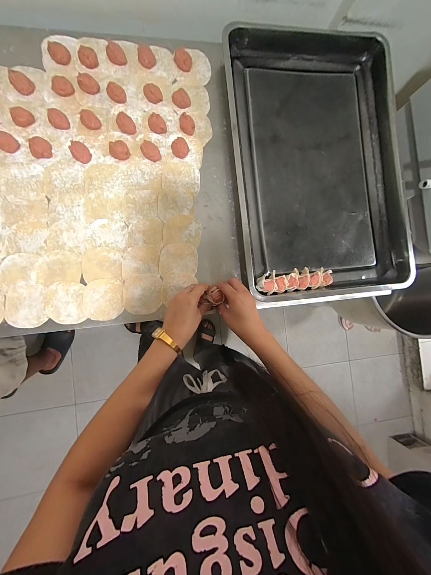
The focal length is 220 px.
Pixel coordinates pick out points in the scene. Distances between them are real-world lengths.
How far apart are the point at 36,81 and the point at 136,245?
36.8 cm

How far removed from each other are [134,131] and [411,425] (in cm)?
197.0

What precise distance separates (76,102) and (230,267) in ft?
1.476

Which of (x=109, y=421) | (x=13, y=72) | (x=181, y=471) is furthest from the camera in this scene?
(x=13, y=72)

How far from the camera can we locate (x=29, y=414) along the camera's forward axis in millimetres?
1090

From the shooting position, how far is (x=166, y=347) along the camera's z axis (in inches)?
14.53

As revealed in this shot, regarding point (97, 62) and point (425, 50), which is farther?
point (425, 50)

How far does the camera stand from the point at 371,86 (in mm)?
542

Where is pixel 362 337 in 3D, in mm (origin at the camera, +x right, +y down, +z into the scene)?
(901, 304, 1360)

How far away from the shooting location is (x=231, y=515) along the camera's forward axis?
5.85 inches

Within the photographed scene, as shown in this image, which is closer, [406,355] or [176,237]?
[176,237]

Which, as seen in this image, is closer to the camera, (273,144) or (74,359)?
(273,144)

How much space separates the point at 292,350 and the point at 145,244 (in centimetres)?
115.1

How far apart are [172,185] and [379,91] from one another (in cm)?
55.4

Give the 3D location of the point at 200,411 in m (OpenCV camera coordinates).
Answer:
(-0.021, 0.168, 0.302)

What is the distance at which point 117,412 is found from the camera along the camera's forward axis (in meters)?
0.309

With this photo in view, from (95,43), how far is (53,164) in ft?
0.893

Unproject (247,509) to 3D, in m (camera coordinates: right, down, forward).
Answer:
(0.022, 0.151, 0.151)

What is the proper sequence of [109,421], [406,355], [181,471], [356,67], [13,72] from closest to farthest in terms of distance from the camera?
1. [181,471]
2. [109,421]
3. [13,72]
4. [356,67]
5. [406,355]

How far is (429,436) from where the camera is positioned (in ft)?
4.126

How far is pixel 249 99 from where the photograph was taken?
501 millimetres

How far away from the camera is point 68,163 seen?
17.22 inches

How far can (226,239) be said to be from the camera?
48.7 centimetres
